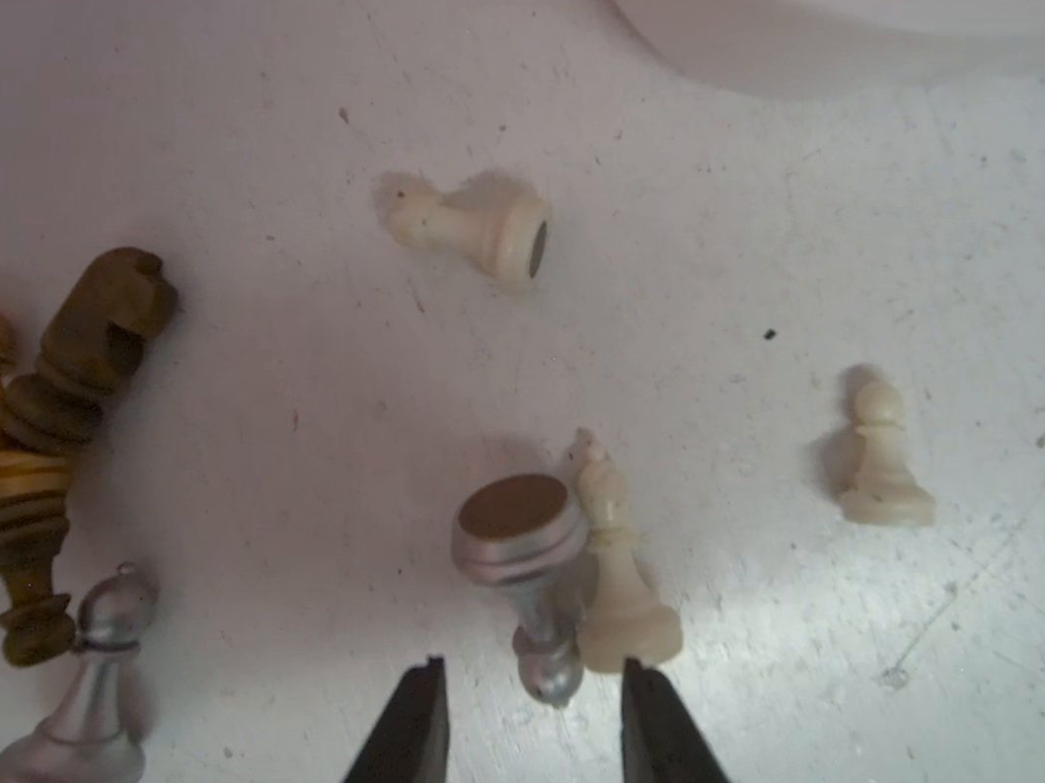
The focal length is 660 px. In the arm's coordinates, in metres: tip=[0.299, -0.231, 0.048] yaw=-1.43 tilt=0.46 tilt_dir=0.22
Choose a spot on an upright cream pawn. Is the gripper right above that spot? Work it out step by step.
Upright cream pawn: pixel (880, 457)
Spot straight below the gripper: (534, 609)
Error right in the picture ≈ 0.066 m
Error up in the picture ≈ 0.028 m
Picture right, in the arm's axes = (cos(yaw), sin(yaw)) = (cos(-1.43), sin(-1.43)) = (0.140, -0.990)
Picture up, in the arm's axes = (-sin(yaw), cos(yaw)) = (0.990, 0.140)
Move = error right × picture right + error up × picture up = 0.066 × (0.140, -0.990) + 0.028 × (0.990, 0.140) = (0.037, -0.061) m
Goal = tip + move = (0.299, -0.231) + (0.037, -0.061) = (0.336, -0.292) m
Length of the move = √(0.037² + (-0.061)²) = 0.071 m
Lined up (within 0.02 m)? 0.071 ≥ 0.02, so no
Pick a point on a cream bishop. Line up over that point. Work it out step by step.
Cream bishop: pixel (618, 569)
Spot straight below the gripper: (534, 609)
Error right in the picture ≈ 0.017 m
Error up in the picture ≈ 0.007 m
Picture right, in the arm's axes = (cos(yaw), sin(yaw)) = (cos(-1.43), sin(-1.43)) = (0.140, -0.990)
Picture up, in the arm's axes = (-sin(yaw), cos(yaw)) = (0.990, 0.140)
Move = error right × picture right + error up × picture up = 0.017 × (0.140, -0.990) + 0.007 × (0.990, 0.140) = (0.009, -0.016) m
Goal = tip + move = (0.299, -0.231) + (0.009, -0.016) = (0.308, -0.247) m
Length of the move = √(0.009² + (-0.016)²) = 0.018 m
Already lined up (within 0.02 m)? 0.018 < 0.02, so yes
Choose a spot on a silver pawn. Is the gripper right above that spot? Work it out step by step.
Silver pawn: pixel (71, 736)
Spot straight below the gripper: (534, 609)
Error right in the picture ≈ -0.087 m
Error up in the picture ≈ -0.020 m
Picture right, in the arm's axes = (cos(yaw), sin(yaw)) = (cos(-1.43), sin(-1.43)) = (0.140, -0.990)
Picture up, in the arm's axes = (-sin(yaw), cos(yaw)) = (0.990, 0.140)
Move = error right × picture right + error up × picture up = -0.087 × (0.140, -0.990) + (-0.020) × (0.990, 0.140) = (-0.032, 0.083) m
Goal = tip + move = (0.299, -0.231) + (-0.032, 0.083) = (0.267, -0.148) m
Length of the move = √((-0.032)² + 0.083²) = 0.089 m
Lined up (within 0.02 m)? 0.089 ≥ 0.02, so no
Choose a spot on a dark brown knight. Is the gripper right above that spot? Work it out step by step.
Dark brown knight: pixel (100, 335)
Spot straight below the gripper: (534, 609)
Error right in the picture ≈ -0.081 m
Error up in the picture ≈ 0.051 m
Picture right, in the arm's axes = (cos(yaw), sin(yaw)) = (cos(-1.43), sin(-1.43)) = (0.140, -0.990)
Picture up, in the arm's axes = (-sin(yaw), cos(yaw)) = (0.990, 0.140)
Move = error right × picture right + error up × picture up = -0.081 × (0.140, -0.990) + 0.051 × (0.990, 0.140) = (0.039, 0.087) m
Goal = tip + move = (0.299, -0.231) + (0.039, 0.087) = (0.338, -0.144) m
Length of the move = √(0.039² + 0.087²) = 0.095 m
Lined up (within 0.02 m)? 0.095 ≥ 0.02, so no
